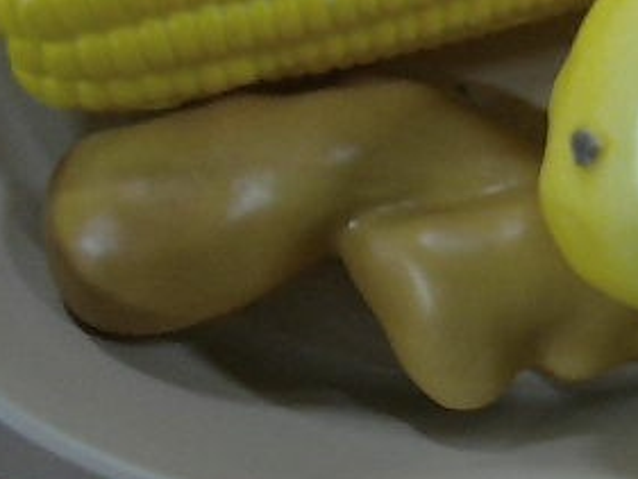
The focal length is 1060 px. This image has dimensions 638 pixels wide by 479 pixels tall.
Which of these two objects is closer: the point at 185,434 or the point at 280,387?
the point at 185,434

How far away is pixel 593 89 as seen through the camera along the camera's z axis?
0.447 feet

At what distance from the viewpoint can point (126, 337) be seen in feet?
0.57

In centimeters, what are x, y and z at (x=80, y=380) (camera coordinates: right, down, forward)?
(-3.4, 2.0, 15.5)

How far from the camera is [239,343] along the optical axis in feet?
0.59

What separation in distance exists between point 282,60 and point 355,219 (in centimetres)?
2.7

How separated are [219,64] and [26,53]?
1.11 inches

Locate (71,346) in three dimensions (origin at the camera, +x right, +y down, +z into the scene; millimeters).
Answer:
(-37, 16, 163)

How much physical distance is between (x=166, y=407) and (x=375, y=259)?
38mm

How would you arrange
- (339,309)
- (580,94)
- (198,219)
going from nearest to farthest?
(580,94) → (198,219) → (339,309)

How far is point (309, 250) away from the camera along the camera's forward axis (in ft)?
0.55

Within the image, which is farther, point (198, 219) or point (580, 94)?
point (198, 219)

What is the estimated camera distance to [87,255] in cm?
16.1

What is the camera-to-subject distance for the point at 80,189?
0.16 meters

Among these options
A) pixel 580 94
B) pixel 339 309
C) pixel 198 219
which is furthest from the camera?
pixel 339 309

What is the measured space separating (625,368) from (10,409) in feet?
0.31

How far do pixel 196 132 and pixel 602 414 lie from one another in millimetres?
77

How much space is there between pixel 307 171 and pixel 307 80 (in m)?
0.02

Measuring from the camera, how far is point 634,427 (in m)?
0.16

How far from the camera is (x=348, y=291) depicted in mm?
182

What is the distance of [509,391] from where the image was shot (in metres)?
0.17

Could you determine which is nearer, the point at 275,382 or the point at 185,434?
the point at 185,434

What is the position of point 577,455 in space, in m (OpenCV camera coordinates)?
(0.039, 0.032, 0.154)
